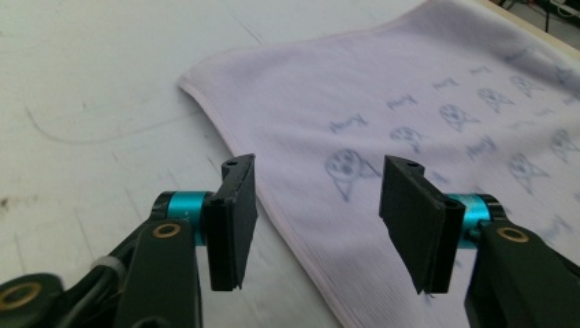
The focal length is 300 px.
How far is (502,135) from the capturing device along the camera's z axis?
208 mm

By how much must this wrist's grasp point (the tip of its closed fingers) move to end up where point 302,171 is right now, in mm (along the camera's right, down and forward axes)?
(-3, -3, 42)

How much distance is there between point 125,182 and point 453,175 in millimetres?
178

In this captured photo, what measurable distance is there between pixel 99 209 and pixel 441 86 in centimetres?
24.2

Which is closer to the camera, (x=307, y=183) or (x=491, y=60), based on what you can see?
(x=307, y=183)

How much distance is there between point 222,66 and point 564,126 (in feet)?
0.88

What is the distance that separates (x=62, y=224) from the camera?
11.6 centimetres

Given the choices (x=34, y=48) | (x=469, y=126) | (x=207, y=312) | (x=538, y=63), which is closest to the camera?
(x=207, y=312)

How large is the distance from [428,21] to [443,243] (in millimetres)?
281

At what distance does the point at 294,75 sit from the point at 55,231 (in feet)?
0.51

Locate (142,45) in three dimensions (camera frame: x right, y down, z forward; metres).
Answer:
(-0.096, -0.077, 0.192)

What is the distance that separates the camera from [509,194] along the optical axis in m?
0.18

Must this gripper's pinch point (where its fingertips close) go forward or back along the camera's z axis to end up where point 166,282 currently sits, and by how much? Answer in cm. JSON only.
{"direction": "back", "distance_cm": 6.1}

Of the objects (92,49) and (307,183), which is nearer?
(307,183)

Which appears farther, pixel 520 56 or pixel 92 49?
pixel 520 56

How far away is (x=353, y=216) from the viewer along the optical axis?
145 mm

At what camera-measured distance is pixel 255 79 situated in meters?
0.19

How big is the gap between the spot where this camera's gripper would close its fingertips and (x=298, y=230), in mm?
32

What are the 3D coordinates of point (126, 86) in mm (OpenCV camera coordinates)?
(-93, -44, 167)

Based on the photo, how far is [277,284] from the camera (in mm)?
119

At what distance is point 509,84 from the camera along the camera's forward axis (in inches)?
10.24

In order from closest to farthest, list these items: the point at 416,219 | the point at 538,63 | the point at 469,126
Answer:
the point at 416,219 → the point at 469,126 → the point at 538,63

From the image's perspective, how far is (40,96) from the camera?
15.1 centimetres

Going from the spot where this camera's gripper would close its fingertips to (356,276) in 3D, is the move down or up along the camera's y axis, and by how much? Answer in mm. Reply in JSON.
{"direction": "down", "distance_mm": 41}

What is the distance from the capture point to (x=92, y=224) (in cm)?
11.8

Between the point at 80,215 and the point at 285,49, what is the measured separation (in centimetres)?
16.8

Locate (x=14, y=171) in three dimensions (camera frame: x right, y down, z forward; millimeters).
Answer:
(-117, 3, 125)
